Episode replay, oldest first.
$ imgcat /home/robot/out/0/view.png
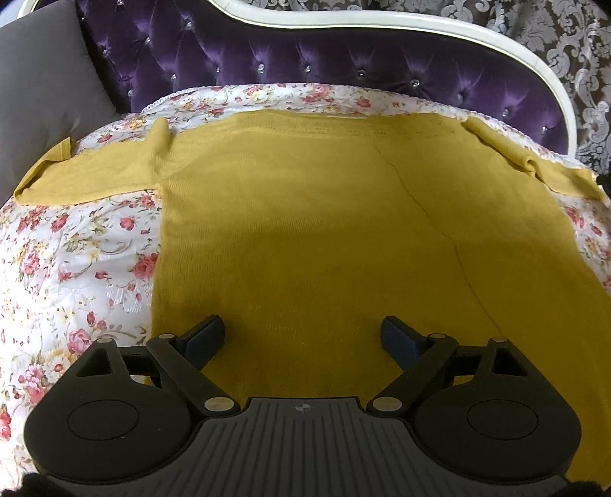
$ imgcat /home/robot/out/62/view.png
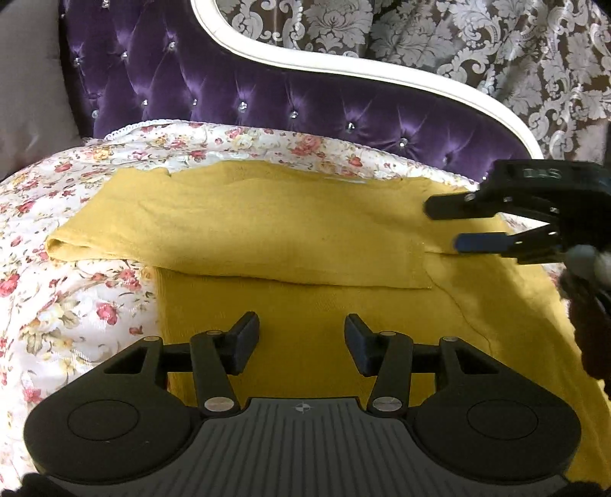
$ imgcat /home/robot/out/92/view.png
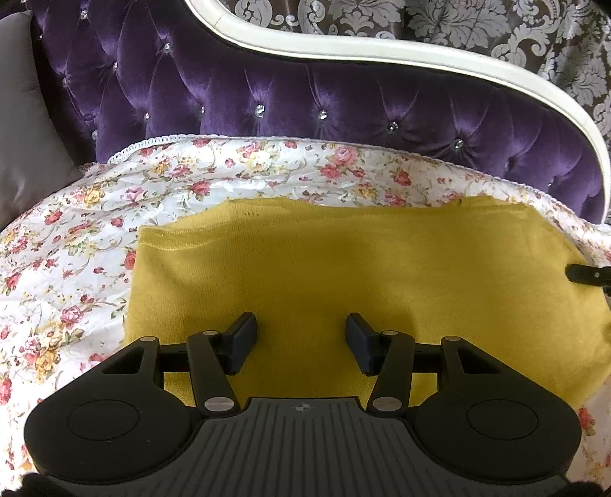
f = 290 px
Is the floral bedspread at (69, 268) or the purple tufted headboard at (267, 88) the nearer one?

The floral bedspread

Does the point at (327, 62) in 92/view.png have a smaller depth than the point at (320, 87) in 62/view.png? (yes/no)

Yes

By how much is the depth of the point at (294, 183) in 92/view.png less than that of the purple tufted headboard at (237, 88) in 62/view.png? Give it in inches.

5.7 inches

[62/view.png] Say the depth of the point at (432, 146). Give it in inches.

17.5 inches

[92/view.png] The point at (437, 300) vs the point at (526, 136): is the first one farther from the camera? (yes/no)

No

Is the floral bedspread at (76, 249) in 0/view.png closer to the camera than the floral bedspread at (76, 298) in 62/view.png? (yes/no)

No

